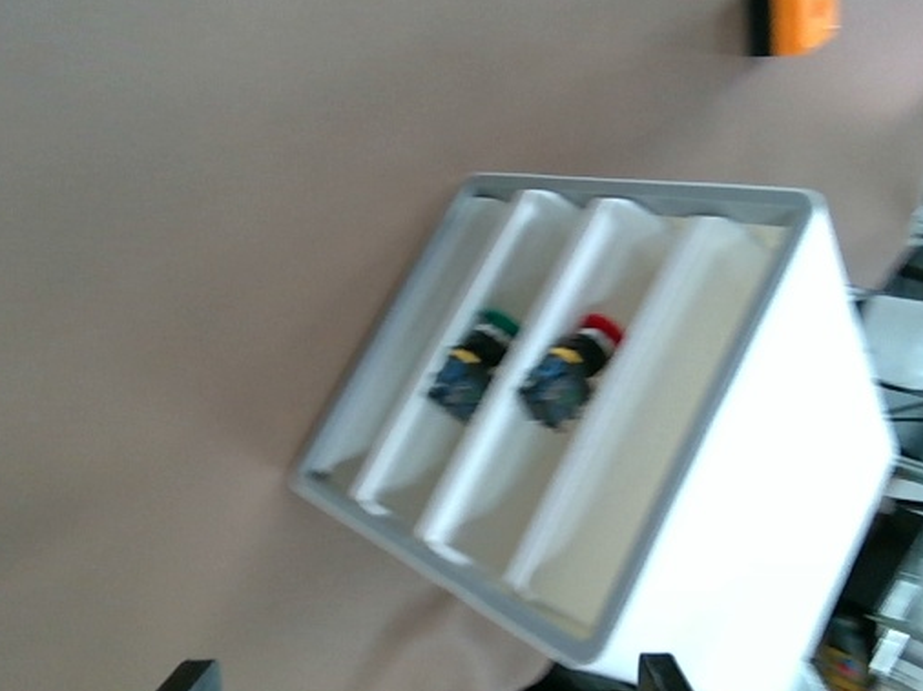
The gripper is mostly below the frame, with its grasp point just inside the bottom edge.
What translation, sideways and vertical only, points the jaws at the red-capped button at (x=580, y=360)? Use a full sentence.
To line the gripper up with the red-capped button at (x=580, y=360), it should move 7.5 centimetres to the right and 6.6 centimetres up.
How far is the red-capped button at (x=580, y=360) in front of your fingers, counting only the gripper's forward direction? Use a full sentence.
Counting only the direction the gripper points, the red-capped button at (x=580, y=360) is ahead of the jaw tips by 29.3 centimetres.
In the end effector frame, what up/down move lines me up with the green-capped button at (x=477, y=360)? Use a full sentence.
In the wrist camera image, the vertical offset of the green-capped button at (x=477, y=360) from the gripper's pointing line is 6.5 centimetres up.
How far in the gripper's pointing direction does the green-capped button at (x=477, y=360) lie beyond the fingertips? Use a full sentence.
The approach depth from the fingertips to the green-capped button at (x=477, y=360) is about 32.4 centimetres.
